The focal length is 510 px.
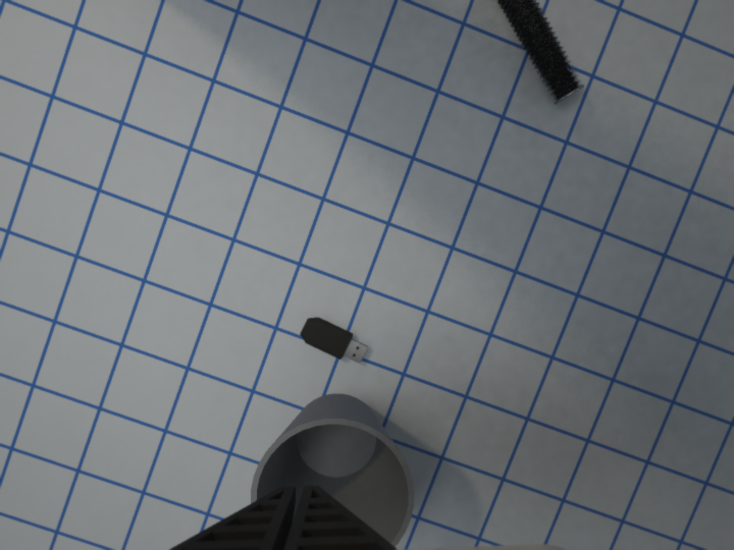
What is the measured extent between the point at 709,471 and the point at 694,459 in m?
0.013

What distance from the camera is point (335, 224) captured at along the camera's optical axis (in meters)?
0.330

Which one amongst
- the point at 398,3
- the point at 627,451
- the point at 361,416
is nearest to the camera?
the point at 361,416

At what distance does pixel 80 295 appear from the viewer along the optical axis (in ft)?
1.076

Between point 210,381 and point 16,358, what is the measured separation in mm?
124

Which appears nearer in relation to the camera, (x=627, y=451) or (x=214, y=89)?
(x=214, y=89)

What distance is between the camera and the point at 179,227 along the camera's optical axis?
32.7 cm

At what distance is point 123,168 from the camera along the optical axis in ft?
1.059

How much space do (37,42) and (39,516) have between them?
0.996 feet

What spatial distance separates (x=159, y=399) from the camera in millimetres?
335

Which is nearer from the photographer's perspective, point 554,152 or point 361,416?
point 361,416

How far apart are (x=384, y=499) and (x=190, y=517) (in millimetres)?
141

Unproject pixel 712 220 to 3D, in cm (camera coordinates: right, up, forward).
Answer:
(22.7, 3.6, 33.8)

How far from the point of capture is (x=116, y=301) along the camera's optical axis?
12.96 inches

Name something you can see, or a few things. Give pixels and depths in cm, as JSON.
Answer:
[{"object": "USB stick", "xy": [332, 339], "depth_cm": 32.7}, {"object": "bolt", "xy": [541, 46], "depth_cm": 30.5}, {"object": "cup", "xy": [342, 463], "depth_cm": 33.8}]

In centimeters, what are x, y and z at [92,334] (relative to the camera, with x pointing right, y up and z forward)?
(-17.7, -3.8, 33.0)

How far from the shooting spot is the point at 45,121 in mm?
319

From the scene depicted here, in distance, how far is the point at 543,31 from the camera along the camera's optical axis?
0.990ft
